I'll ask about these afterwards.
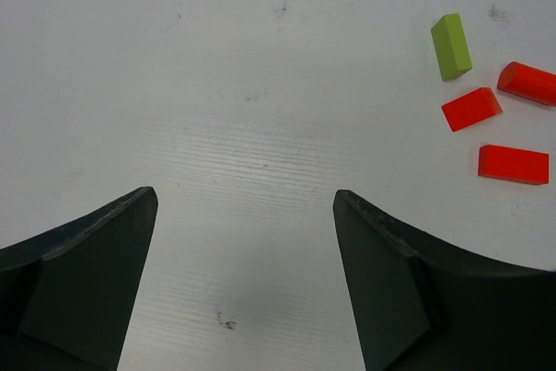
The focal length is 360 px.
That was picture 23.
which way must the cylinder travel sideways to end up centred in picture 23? Left
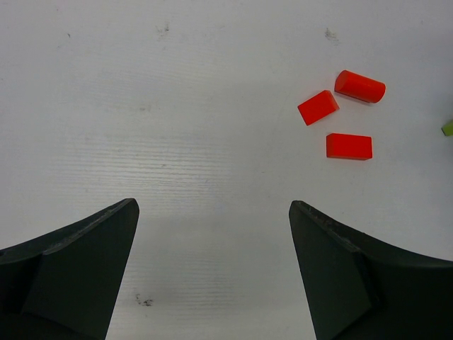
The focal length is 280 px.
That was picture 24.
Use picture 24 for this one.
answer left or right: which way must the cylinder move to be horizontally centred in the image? Left
